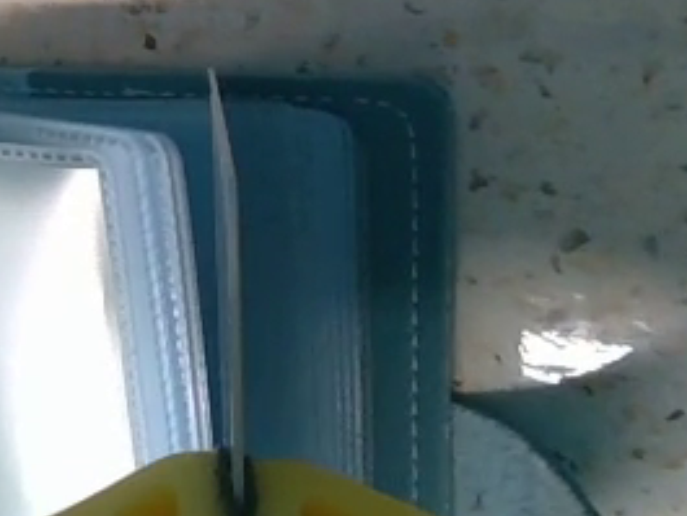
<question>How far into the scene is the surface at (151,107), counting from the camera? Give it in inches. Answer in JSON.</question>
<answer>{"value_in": 4.5}</answer>
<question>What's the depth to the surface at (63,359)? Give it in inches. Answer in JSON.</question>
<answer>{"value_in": 5.0}</answer>
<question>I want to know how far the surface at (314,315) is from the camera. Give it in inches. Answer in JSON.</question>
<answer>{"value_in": 4.6}</answer>
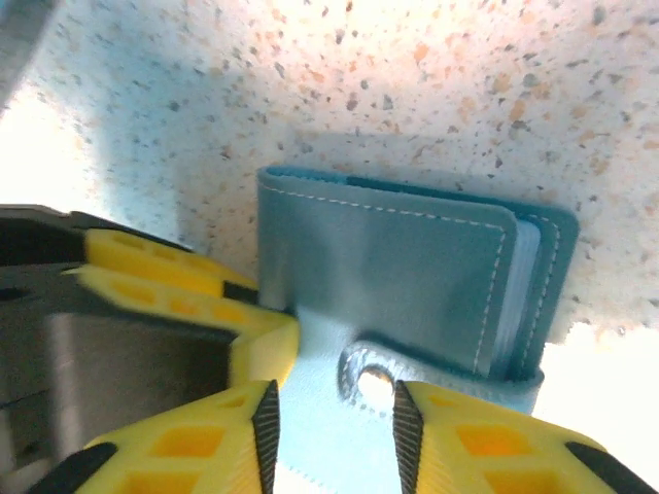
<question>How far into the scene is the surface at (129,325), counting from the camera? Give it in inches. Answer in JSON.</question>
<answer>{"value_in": 3.0}</answer>
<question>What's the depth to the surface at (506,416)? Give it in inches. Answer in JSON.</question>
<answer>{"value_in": 2.8}</answer>
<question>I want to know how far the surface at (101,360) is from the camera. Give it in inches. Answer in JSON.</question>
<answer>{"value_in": 3.0}</answer>
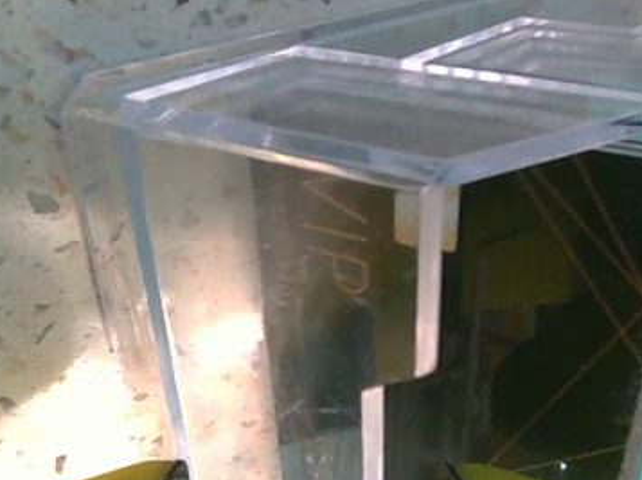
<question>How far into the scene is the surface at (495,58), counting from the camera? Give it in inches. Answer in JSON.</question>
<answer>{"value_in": 3.7}</answer>
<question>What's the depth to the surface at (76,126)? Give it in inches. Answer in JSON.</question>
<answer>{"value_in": 3.4}</answer>
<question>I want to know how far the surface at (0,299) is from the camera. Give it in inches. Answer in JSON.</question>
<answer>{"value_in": 3.5}</answer>
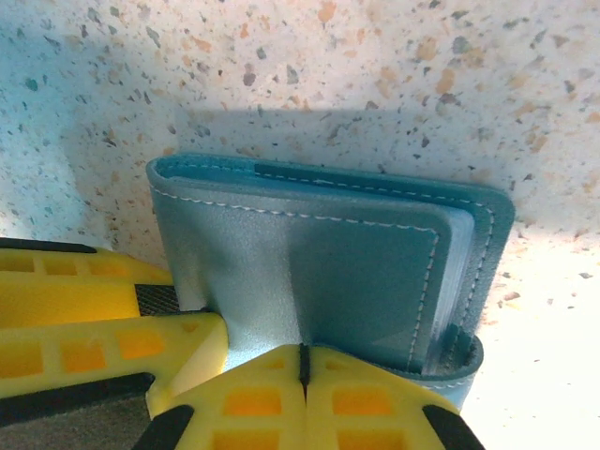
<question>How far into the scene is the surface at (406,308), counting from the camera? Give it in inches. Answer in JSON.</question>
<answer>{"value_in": 3.0}</answer>
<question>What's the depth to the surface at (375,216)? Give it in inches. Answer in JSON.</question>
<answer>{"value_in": 2.7}</answer>
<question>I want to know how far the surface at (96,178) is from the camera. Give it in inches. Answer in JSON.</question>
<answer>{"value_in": 4.2}</answer>
